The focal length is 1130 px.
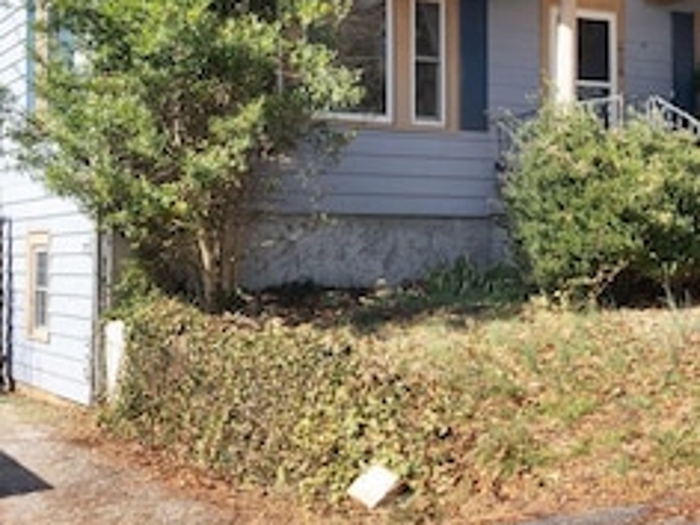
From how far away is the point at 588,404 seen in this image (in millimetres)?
7662

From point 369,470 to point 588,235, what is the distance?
4.19 metres

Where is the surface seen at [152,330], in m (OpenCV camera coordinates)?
(-1.78, 0.61, 10.19)

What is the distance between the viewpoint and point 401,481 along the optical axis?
6.97 meters

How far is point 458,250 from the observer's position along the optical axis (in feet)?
43.5

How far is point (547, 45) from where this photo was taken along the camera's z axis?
1387cm

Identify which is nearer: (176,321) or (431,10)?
(176,321)

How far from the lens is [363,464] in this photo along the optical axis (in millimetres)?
7233

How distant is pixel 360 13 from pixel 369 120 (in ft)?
4.04

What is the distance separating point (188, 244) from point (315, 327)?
5.63 feet

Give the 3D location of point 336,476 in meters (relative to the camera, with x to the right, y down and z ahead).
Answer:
(-0.09, 1.36, 7.30)

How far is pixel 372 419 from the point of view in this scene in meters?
7.42

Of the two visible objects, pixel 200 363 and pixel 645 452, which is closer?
pixel 645 452

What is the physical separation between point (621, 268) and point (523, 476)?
13.6 ft

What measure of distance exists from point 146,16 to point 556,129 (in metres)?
4.25

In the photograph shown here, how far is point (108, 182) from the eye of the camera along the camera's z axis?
31.6ft

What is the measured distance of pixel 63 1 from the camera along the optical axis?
32.4 feet

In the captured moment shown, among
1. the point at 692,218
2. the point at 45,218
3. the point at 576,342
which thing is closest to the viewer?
the point at 576,342

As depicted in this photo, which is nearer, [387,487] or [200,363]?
[387,487]

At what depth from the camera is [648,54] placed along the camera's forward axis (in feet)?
48.7

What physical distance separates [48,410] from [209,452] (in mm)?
4173

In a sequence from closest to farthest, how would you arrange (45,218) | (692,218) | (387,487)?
(387,487) → (692,218) → (45,218)

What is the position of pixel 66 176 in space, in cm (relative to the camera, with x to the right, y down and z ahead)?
(-250, -76, 991)
